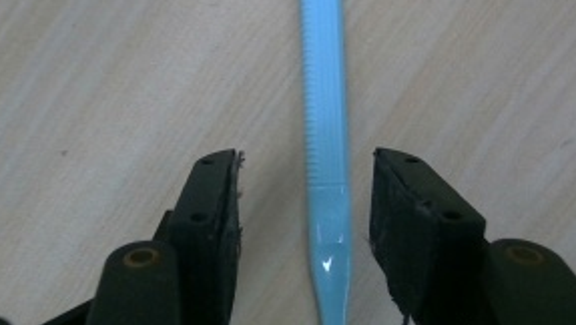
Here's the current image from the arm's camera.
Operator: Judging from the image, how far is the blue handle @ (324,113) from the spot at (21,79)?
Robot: 9.6 cm.
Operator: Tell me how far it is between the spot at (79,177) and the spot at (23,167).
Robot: 1.8 cm.
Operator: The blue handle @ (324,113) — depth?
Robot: 13.5 cm.
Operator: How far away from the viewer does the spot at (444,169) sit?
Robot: 13.8 cm.
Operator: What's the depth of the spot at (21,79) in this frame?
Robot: 13.4 cm.
